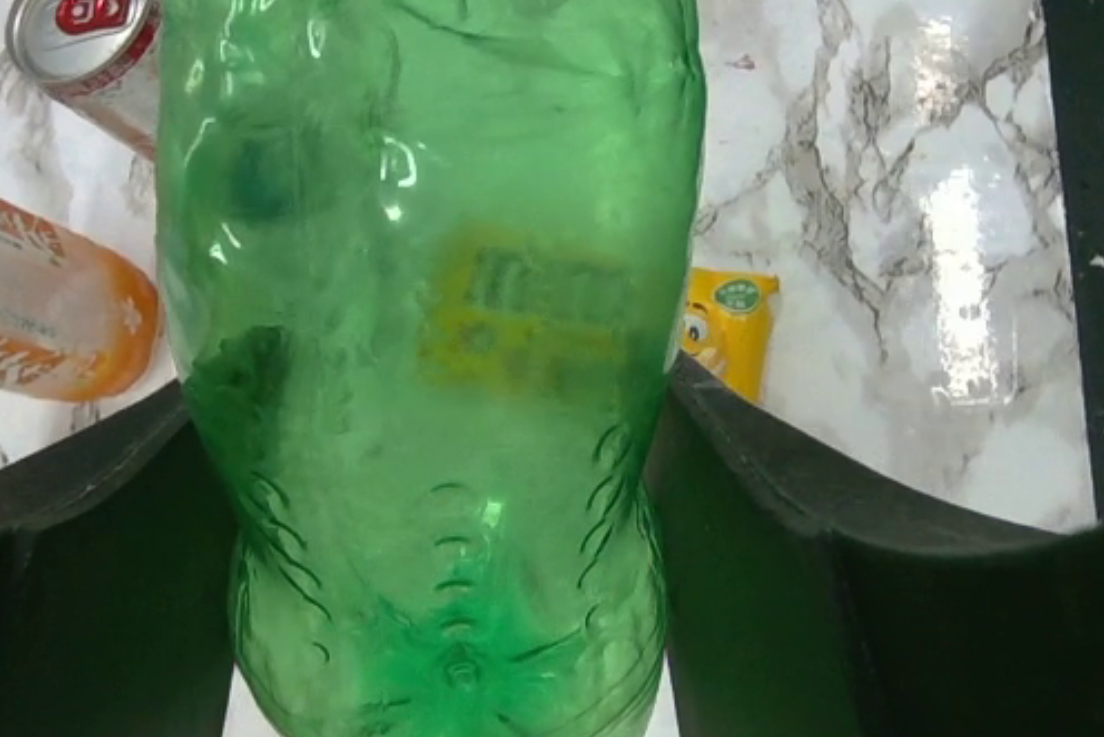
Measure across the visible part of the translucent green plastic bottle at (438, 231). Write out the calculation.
Actual size ~ 5.0 cm
Edges: (161, 231), (686, 231)
Size in the image = 686 - 161 = 525 px
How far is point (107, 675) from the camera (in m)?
0.081
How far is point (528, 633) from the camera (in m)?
0.093
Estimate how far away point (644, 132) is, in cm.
8.0
